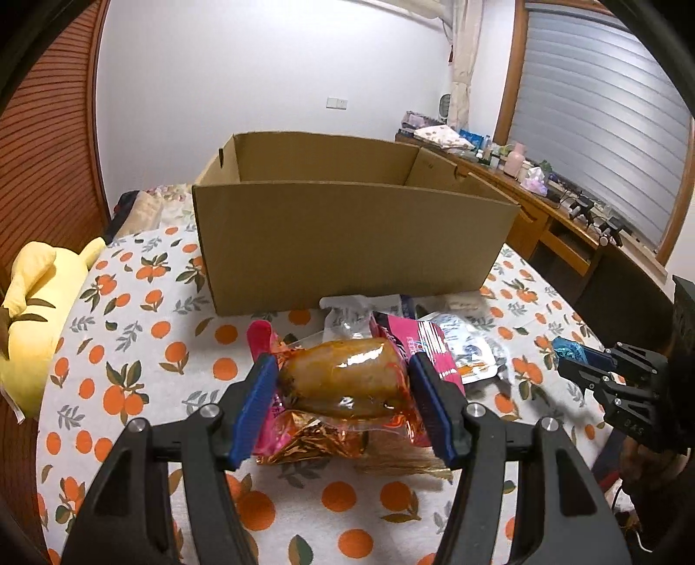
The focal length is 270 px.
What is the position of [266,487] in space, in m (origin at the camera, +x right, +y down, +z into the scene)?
(-0.048, 0.120, 0.122)

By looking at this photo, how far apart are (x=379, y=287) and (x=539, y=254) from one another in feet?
4.53

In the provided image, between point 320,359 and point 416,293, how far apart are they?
0.19m

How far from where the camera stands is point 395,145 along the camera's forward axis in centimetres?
37.8

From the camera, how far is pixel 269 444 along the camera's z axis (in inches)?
3.76

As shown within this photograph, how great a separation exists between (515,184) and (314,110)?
149.2 cm

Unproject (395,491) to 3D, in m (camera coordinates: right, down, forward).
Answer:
(0.031, 0.128, 0.131)

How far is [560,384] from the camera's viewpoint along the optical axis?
0.672 feet

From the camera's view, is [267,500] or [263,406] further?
[267,500]

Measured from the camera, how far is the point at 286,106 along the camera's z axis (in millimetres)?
1585

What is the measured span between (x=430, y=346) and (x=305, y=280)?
4.79 inches

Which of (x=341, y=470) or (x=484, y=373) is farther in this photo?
(x=484, y=373)

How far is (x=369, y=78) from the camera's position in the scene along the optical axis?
63.67 inches

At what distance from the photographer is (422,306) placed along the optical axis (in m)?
0.27

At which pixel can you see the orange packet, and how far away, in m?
(343, 380), 0.103 m

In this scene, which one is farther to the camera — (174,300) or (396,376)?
(174,300)

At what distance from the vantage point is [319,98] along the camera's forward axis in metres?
1.62

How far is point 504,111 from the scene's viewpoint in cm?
136.6
